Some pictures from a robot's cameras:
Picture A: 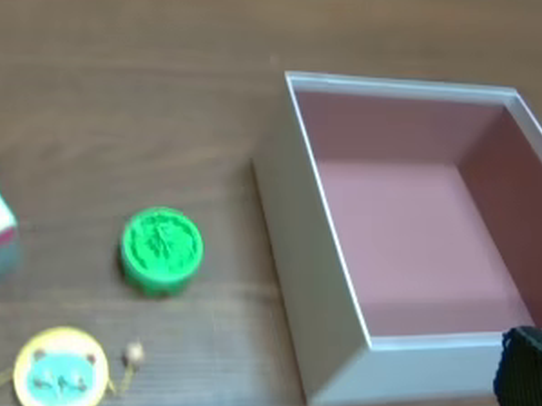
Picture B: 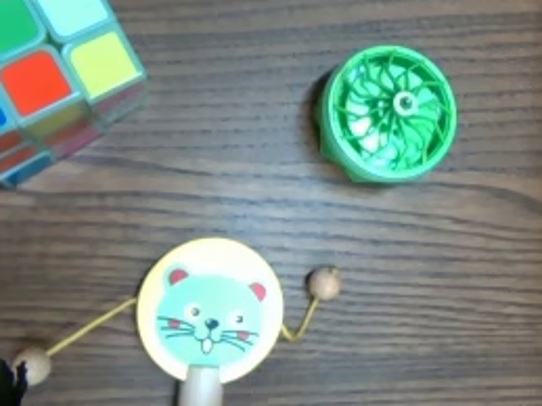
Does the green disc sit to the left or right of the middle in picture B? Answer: right
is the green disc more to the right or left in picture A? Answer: left
